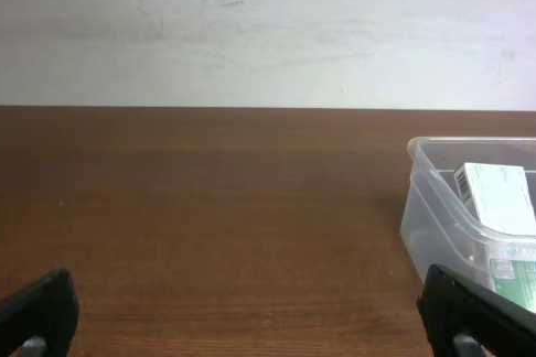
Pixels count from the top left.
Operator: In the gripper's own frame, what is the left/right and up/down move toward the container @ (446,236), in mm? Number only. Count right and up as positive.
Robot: (136, -86)
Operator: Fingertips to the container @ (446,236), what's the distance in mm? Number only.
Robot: 206
